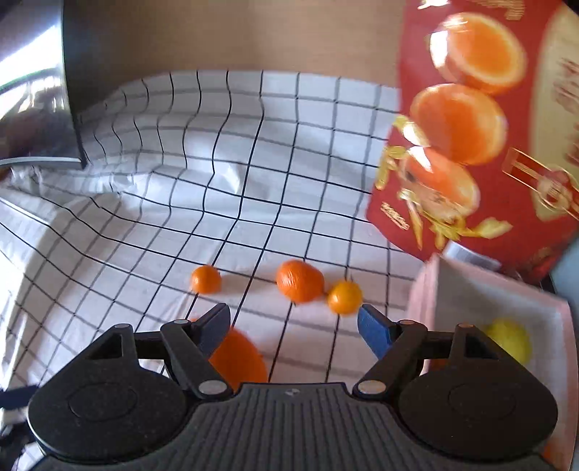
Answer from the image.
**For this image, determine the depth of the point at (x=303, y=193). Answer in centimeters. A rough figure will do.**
33

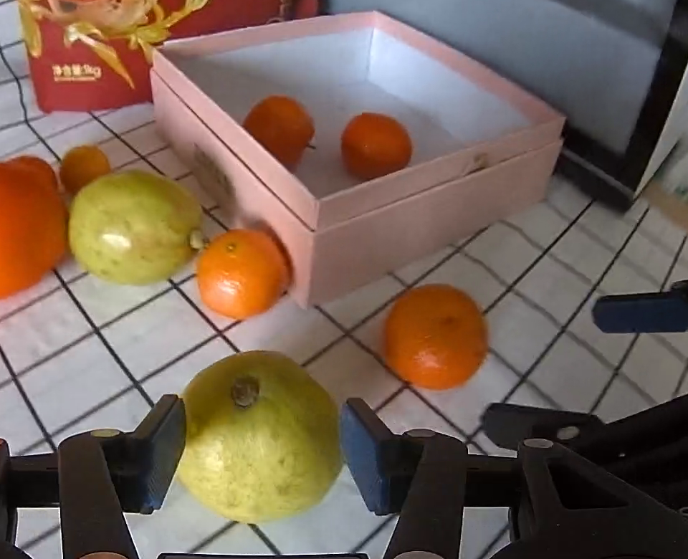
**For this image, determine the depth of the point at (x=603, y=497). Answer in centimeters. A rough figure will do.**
8

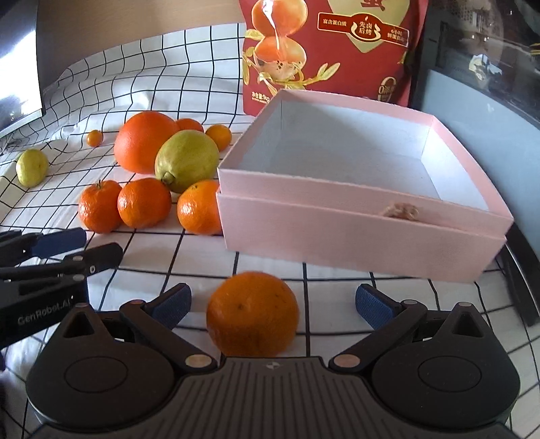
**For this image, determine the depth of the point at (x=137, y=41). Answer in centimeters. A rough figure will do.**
33

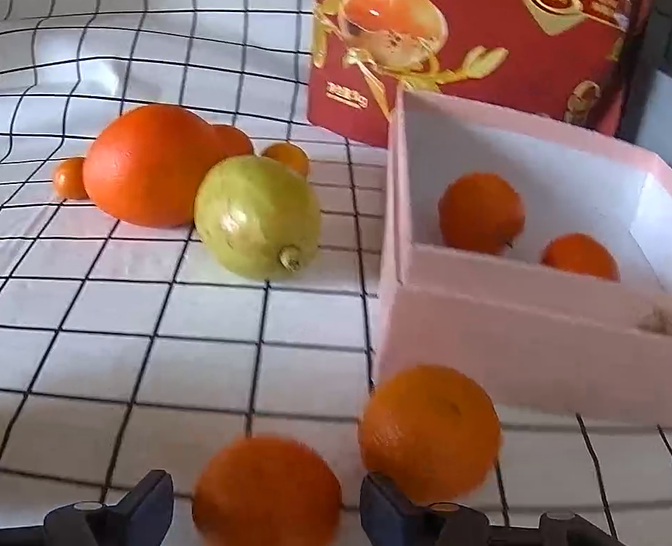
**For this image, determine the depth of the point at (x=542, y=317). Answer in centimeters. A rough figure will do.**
19

